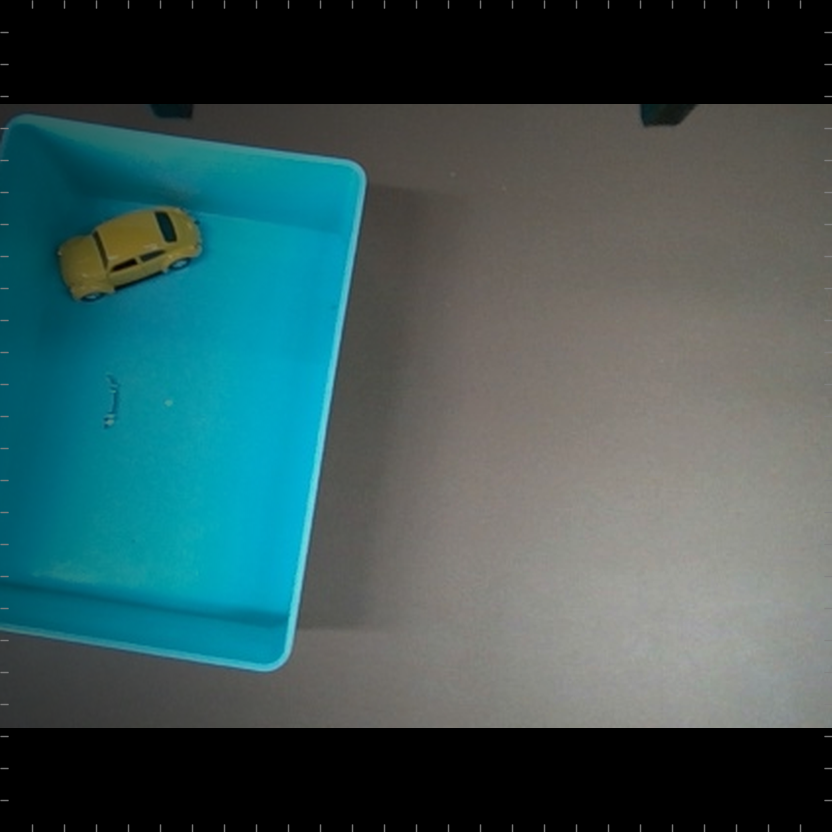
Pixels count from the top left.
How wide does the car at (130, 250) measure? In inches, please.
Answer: 1.9 inches
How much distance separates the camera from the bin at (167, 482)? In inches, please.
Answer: 21.9 inches
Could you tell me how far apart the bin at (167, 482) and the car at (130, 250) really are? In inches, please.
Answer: 6.8 inches
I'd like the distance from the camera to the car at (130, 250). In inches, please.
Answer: 21.8 inches
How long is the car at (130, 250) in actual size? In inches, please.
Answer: 4.2 inches
